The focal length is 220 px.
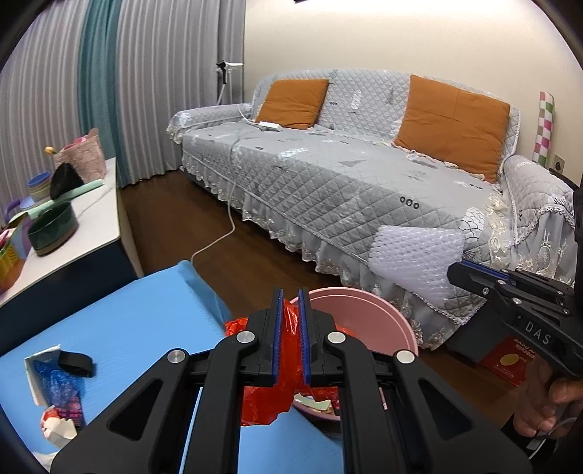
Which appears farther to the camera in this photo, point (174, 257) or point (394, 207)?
point (174, 257)

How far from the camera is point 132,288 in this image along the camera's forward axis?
0.339m

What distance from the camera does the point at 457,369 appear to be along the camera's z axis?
467mm

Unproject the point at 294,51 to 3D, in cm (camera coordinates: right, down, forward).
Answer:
(1.8, -149.7, 134.3)

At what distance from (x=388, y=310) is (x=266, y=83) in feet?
6.146

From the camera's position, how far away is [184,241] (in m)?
1.017

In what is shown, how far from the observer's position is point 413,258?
6.70 inches

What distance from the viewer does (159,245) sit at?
0.991 metres

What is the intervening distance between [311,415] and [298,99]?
1517mm

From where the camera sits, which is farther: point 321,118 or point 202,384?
point 321,118

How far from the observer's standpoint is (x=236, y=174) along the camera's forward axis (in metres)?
0.958

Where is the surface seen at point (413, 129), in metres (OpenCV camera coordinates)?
(0.540, -0.480, 0.807)

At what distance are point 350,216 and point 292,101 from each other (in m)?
1.080

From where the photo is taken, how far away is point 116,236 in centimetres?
30.9

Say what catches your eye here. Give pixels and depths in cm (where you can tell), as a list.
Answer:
- pink basin [386, 309]: 37.8 cm
- blue plastic wrapper [60, 382]
- crumpled red plastic bag [270, 393]: 9.4 cm
- blue table cover [109, 321]: 27.1 cm
- small black band [74, 362]
- grey quilted sofa [328, 174]: 59.7 cm

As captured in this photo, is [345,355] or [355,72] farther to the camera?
[355,72]

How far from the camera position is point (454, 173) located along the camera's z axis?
2.114 ft

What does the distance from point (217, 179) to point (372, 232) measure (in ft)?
2.935
